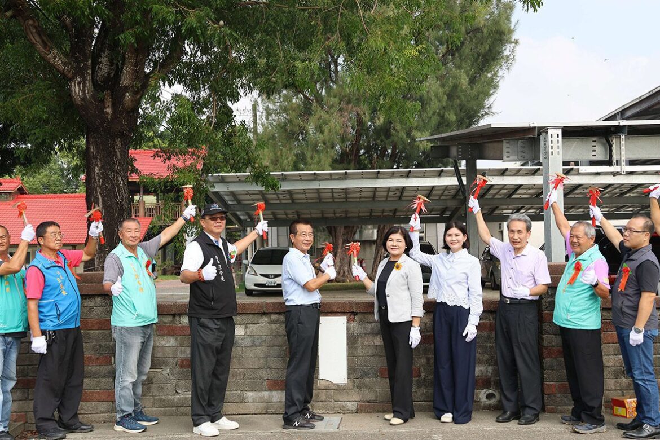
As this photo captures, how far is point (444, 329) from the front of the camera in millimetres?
5930

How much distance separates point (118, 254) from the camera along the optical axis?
5.91 metres

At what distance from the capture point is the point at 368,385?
20.9ft

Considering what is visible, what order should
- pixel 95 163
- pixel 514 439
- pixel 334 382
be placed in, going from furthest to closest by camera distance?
pixel 95 163, pixel 334 382, pixel 514 439

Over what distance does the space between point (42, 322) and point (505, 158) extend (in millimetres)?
7165

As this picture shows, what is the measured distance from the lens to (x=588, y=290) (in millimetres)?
5609

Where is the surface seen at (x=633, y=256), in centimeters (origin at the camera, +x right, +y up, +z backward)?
(255, -31, -551)

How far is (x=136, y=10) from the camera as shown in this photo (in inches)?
349

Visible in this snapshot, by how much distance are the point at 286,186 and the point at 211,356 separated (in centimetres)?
1086

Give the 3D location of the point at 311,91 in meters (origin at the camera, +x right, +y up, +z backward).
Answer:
(-0.33, 2.27, -11.57)

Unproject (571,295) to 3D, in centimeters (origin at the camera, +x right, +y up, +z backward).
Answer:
(209, -66, -567)

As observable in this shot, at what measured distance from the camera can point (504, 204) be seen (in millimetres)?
18141

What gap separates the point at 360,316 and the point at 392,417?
0.99 metres

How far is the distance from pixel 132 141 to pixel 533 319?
32.9ft

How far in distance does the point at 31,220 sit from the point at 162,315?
106 feet

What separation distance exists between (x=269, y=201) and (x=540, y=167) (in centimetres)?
749

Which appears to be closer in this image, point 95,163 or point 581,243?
point 581,243

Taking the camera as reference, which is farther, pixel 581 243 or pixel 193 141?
pixel 193 141

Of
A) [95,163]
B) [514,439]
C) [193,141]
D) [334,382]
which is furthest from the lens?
[193,141]

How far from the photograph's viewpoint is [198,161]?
523 inches

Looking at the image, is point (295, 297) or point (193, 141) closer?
point (295, 297)

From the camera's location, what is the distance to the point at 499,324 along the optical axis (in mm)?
5977

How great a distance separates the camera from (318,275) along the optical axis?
6070 millimetres
